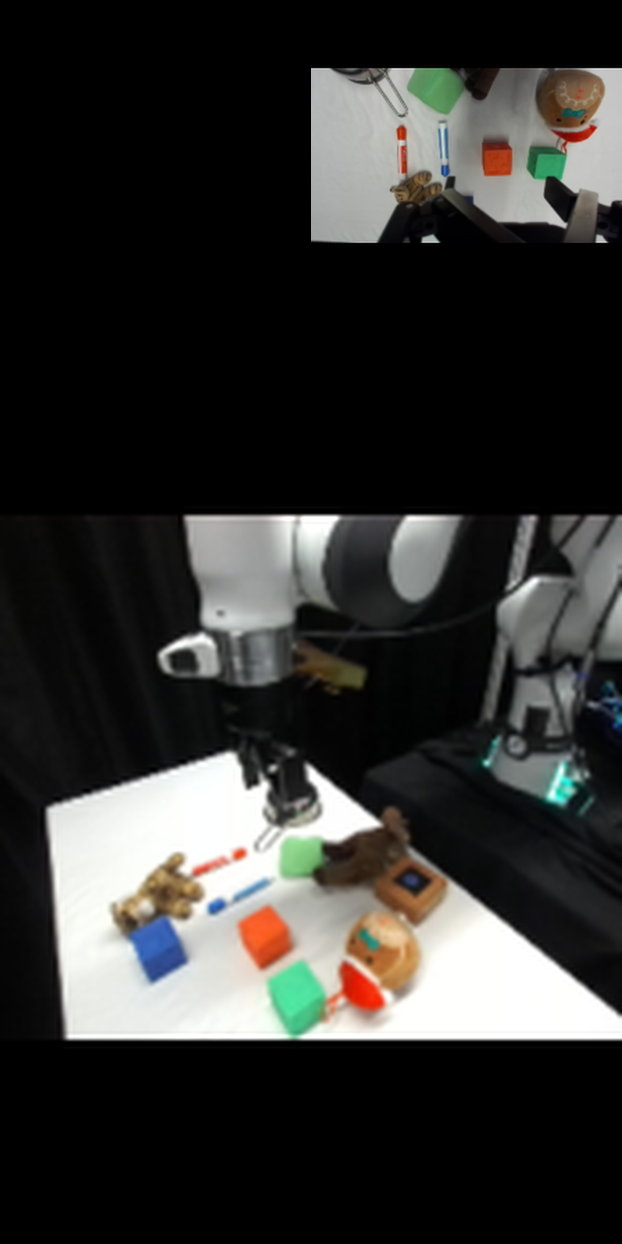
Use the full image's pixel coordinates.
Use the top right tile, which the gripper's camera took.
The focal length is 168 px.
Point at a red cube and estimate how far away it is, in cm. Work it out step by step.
Location: (497, 157)
Edges: (483, 159), (511, 159)
Size in pixels = 511 - 483 = 28 px
True size ≈ 5.6 cm
Depth = focal length · true size / size in pixels = 168 · 5.6 / 28 = 33.6 cm
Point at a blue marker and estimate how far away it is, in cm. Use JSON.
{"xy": [443, 147], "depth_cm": 36.7}
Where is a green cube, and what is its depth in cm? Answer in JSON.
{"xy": [546, 163], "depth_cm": 34.2}
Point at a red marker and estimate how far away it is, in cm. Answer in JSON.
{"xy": [402, 149], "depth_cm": 37.2}
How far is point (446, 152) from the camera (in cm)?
37.3
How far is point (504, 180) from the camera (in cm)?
40.8
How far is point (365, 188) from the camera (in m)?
0.42
